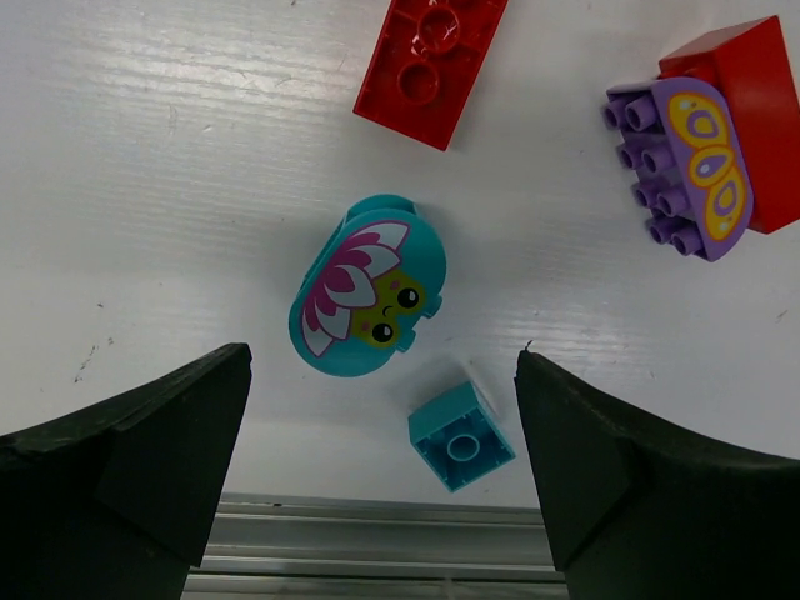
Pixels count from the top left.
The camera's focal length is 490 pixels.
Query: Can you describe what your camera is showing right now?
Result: Several colourful toy building bricks are scattered on a white surface, with two black gripper fingers reaching in from the bottom corners and a metal rail along the lower edge.
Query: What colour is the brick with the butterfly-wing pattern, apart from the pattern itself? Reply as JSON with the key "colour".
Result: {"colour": "purple"}
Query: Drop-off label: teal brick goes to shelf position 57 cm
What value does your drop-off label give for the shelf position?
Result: 57 cm
Query: Which is closer to the camera if you compare the red brick at 429,58 and the white tabletop at 163,189?
Result: the red brick
